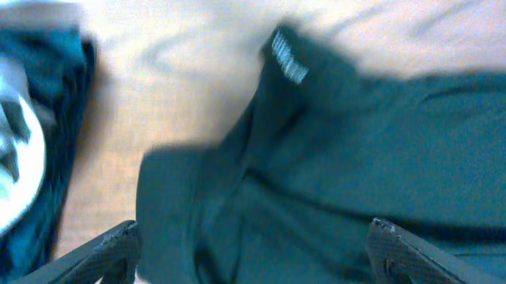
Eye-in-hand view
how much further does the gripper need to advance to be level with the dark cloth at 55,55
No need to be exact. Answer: ~20 centimetres.
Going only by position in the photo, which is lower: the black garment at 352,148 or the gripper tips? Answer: The gripper tips.
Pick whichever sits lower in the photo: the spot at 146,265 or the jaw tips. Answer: The spot at 146,265.
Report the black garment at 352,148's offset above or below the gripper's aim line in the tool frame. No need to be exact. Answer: 5 centimetres down.
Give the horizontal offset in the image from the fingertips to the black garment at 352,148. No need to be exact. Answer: 10 centimetres to the right.
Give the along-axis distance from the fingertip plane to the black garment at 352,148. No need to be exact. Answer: ~16 centimetres.
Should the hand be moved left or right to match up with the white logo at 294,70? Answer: Right.
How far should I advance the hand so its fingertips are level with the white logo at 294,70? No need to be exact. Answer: ~19 centimetres.
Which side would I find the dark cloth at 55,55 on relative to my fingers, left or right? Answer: Left.
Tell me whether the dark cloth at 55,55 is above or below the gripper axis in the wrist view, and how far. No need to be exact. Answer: 4 centimetres up.
